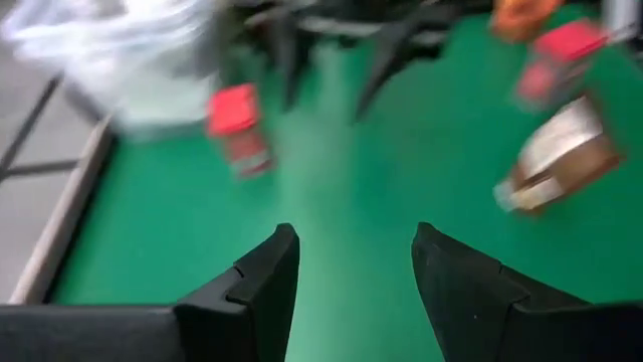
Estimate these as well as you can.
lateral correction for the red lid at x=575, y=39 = Right
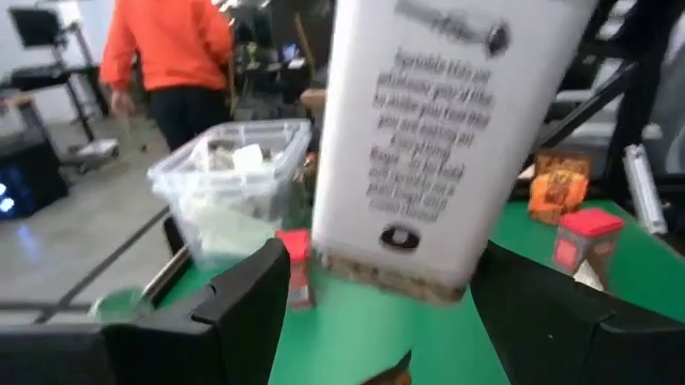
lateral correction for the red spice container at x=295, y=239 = Left
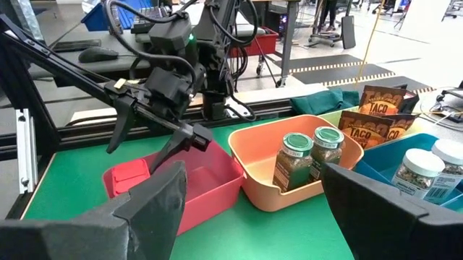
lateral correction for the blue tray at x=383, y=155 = Right
